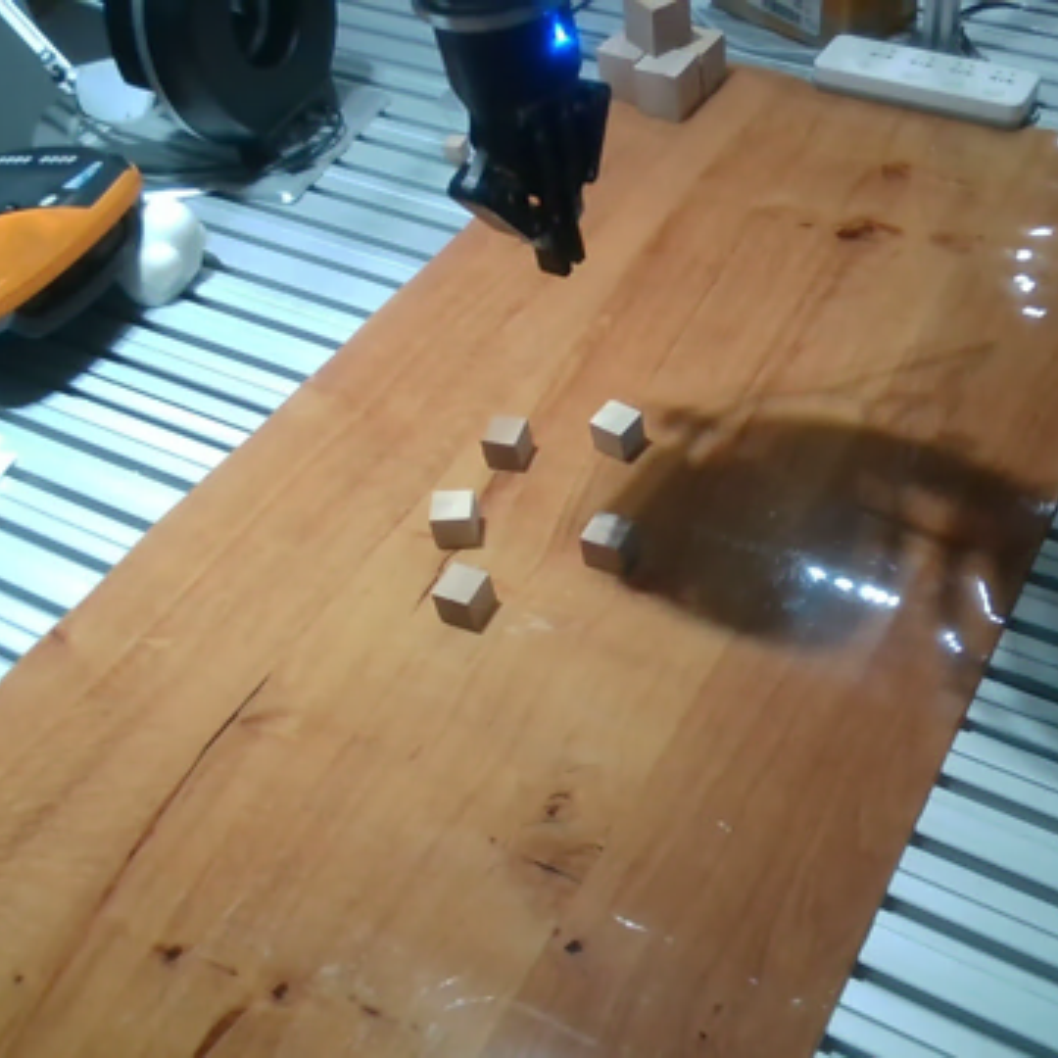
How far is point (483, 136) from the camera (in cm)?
74.0
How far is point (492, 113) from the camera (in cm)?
72.5
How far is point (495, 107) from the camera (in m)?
0.722
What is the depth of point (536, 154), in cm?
75.6
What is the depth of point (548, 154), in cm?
76.7
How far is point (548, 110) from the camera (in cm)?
76.3
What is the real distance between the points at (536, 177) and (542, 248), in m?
0.056
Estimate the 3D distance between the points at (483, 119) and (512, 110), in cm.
1.8
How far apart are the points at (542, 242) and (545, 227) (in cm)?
1.4
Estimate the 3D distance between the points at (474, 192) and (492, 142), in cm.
2.8
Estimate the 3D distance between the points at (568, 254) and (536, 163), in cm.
7.5
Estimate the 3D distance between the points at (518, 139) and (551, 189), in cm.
3.9
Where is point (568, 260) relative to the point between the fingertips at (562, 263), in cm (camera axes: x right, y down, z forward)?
0.5, 0.1, -1.4
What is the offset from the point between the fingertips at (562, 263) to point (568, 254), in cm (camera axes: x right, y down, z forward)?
0.6, -0.2, -1.6
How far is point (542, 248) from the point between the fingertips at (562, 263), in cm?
2.5
